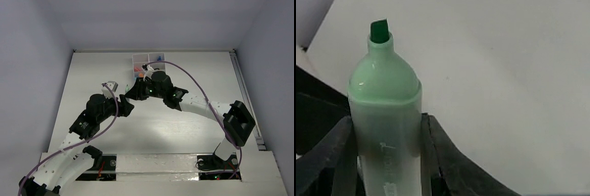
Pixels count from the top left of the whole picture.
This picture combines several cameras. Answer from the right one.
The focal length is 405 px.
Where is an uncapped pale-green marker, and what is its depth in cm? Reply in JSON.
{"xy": [384, 100], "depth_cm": 12.4}
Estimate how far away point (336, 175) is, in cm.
9.4
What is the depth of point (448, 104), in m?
0.41
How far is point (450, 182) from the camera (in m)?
0.09
